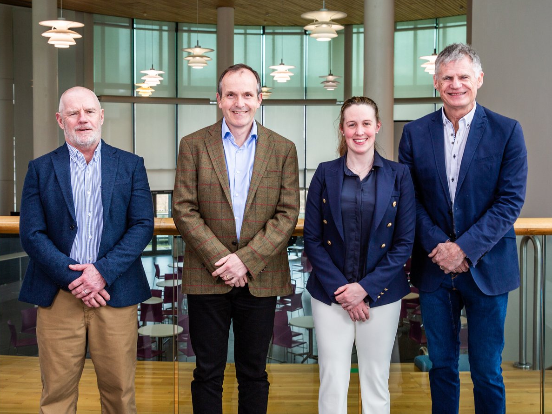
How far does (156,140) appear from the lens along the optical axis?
64.4 feet

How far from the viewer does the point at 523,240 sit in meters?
3.34

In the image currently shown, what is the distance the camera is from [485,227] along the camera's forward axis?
8.71 ft

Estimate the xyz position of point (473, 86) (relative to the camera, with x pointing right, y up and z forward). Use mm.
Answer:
(935, 570, 2730)

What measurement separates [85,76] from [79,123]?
1662 cm

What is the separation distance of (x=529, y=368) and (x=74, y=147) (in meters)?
2.84

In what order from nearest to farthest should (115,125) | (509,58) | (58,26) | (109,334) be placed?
(109,334), (509,58), (58,26), (115,125)

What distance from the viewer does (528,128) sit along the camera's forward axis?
6149 mm

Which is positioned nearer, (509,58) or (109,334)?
(109,334)

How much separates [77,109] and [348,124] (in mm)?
1291

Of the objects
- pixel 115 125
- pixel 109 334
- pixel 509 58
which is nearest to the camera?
pixel 109 334

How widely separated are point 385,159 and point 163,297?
59.1 inches

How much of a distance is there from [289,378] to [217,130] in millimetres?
1620

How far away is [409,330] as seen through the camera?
3.51 m

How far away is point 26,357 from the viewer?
11.0ft

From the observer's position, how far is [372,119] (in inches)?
108

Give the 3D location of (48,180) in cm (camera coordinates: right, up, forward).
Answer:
(-108, 13, 272)

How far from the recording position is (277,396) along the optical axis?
3458 millimetres

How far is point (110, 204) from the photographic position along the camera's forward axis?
274 cm

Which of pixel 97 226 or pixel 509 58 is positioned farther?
pixel 509 58

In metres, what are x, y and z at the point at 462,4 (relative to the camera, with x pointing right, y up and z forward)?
(5.38, 5.82, 16.57)

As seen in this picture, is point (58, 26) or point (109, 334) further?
point (58, 26)

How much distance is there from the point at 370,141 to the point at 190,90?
17986 mm
